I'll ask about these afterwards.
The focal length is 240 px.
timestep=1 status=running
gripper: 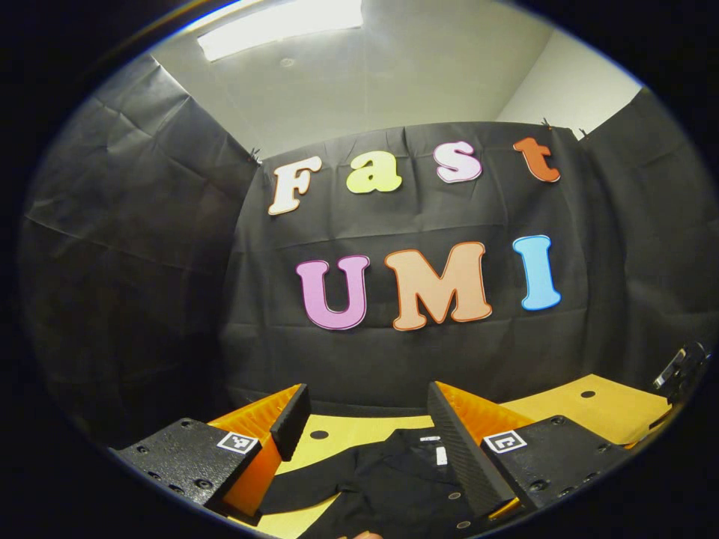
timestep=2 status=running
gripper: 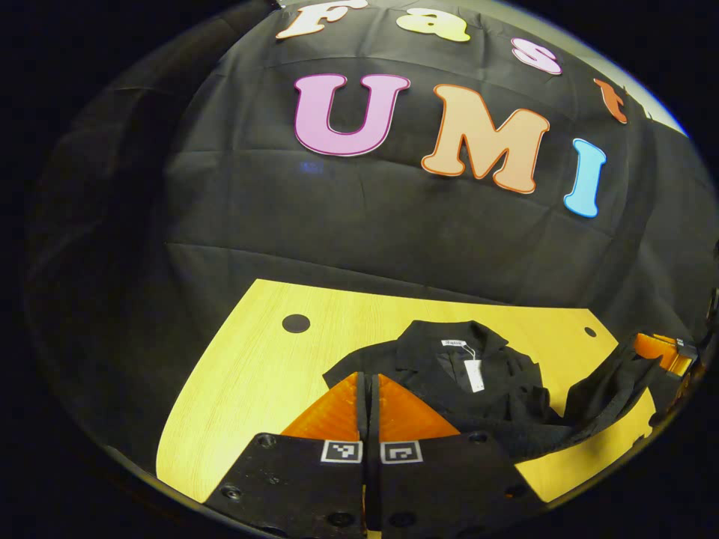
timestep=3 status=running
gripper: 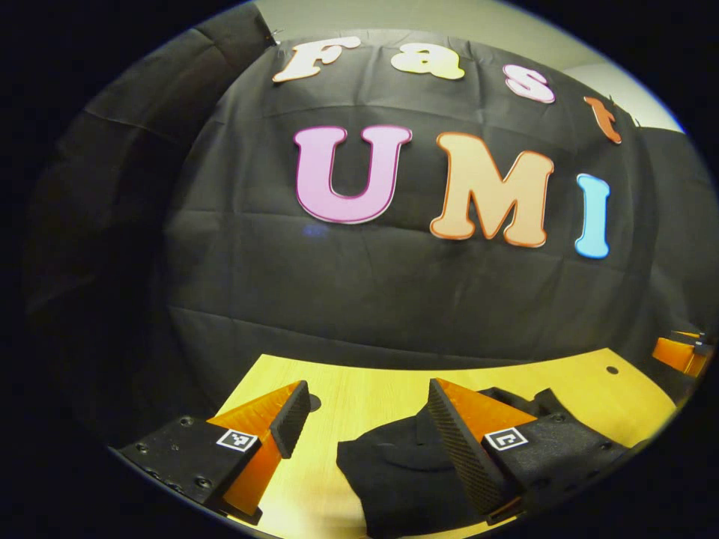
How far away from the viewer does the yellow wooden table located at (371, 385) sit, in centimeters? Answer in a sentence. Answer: The camera is separated from the yellow wooden table located at (371, 385) by 39.7 cm.
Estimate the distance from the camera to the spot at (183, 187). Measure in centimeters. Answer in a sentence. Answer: The range from the camera to the spot at (183, 187) is 53.6 cm.
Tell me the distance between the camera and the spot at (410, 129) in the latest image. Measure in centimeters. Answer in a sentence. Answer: Relative to the camera, the spot at (410, 129) in the latest image sits at a depth of 47.0 cm.
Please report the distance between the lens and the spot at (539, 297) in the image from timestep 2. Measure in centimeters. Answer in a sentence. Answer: The image puts the spot at (539, 297) in the image from timestep 2 at a depth of 62.2 cm.
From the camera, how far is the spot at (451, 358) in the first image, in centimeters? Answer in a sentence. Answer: The spot at (451, 358) in the first image has a depth from the camera of 67.5 cm.
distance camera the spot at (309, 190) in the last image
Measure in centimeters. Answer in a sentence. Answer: The distance from the camera to the spot at (309, 190) in the last image is 54.2 cm.
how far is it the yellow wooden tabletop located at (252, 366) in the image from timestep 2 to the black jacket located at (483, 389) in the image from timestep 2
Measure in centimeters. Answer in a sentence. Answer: A string stretched from the yellow wooden tabletop located at (252, 366) in the image from timestep 2 to the black jacket located at (483, 389) in the image from timestep 2 would measure 35.3 cm.
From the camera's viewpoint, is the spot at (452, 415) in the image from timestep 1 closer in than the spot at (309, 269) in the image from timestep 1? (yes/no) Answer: yes
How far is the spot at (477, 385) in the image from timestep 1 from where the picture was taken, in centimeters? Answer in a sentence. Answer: Along the camera's viewing axis, the spot at (477, 385) in the image from timestep 1 is 63.0 cm out.
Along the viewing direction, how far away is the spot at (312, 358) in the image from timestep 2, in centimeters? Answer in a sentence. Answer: From the lens, the spot at (312, 358) in the image from timestep 2 is about 34.0 cm away.
